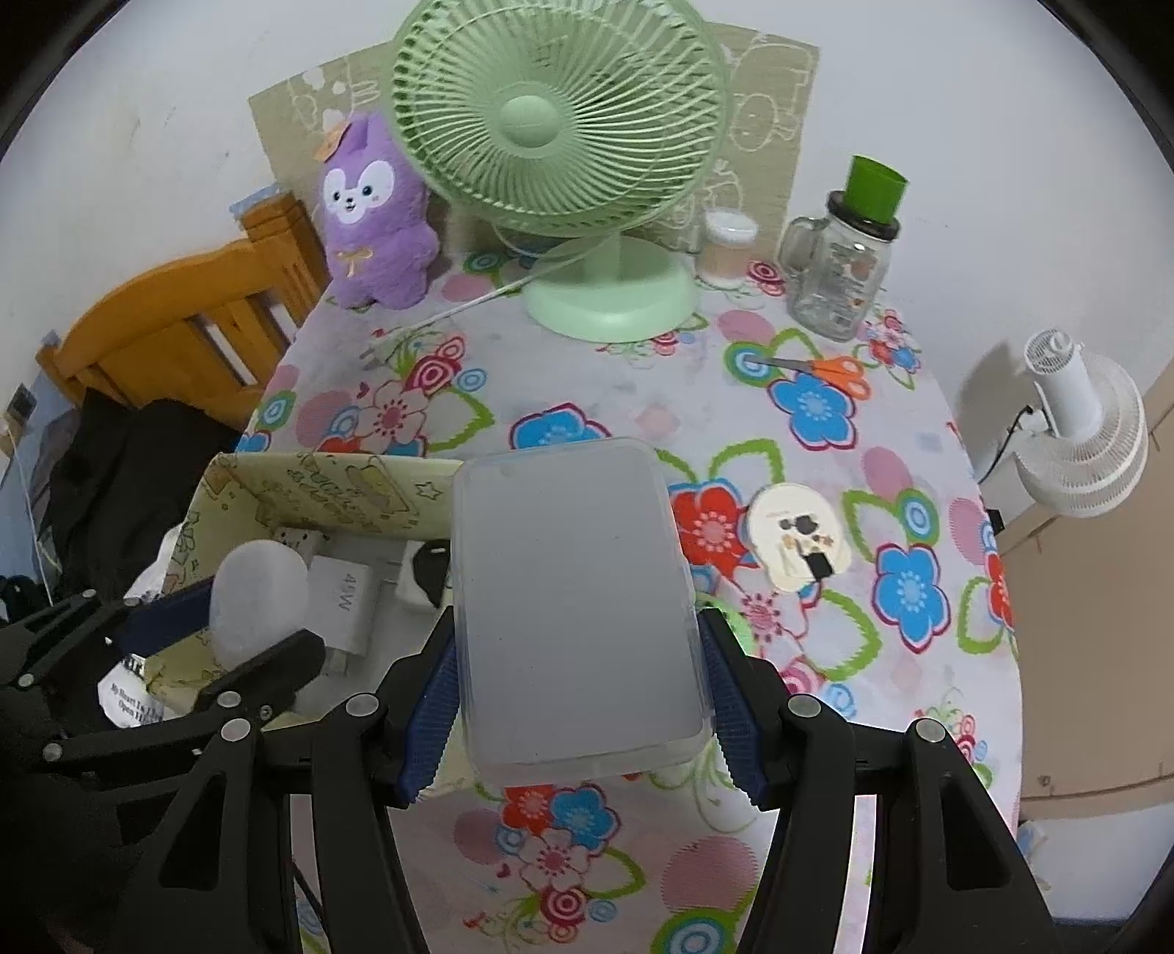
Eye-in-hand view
For a two-finger grasp, how wide is the frosted plastic case? (in inches)
Answer:
2.2
Estimate how far from the lens the frosted plastic case is. (in inches)
Answer:
4.0
